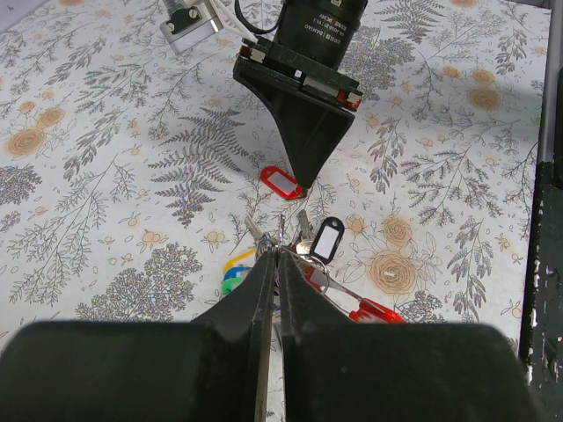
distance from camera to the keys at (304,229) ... 31.7 centimeters
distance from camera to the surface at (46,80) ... 42.5 centimeters
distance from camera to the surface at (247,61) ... 24.4 centimeters
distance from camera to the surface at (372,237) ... 31.4 centimeters
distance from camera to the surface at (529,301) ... 28.3 centimeters
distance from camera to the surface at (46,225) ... 32.3 centimeters
